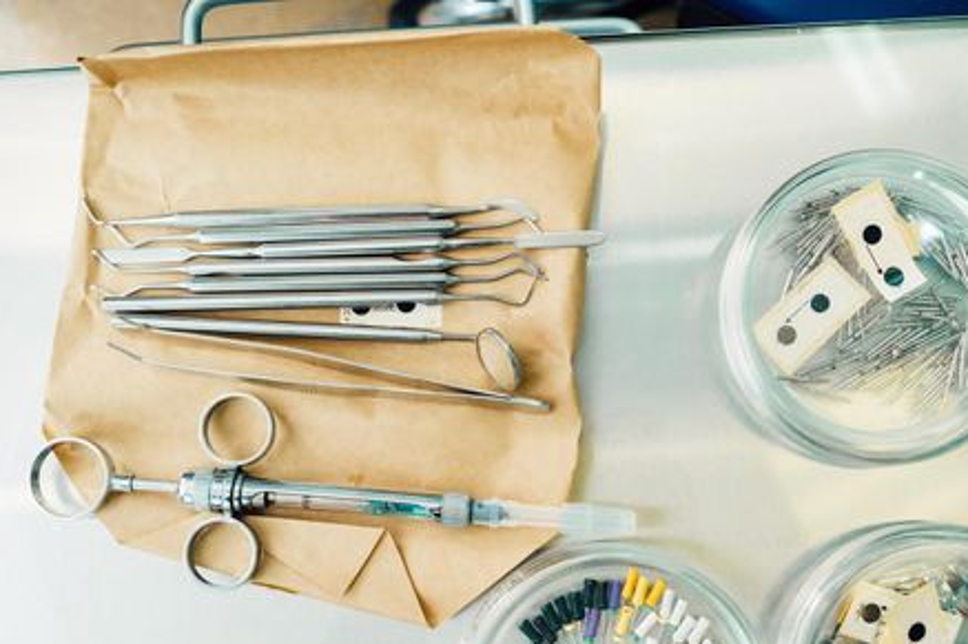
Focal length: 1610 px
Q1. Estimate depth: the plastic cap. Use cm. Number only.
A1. 59.5

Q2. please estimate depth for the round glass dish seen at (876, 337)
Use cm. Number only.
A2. 61.3

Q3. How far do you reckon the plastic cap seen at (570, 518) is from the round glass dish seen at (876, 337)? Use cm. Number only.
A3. 13.6

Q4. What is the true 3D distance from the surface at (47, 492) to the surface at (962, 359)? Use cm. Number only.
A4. 35.0

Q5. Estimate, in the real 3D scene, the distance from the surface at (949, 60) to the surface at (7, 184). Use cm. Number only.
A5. 36.8

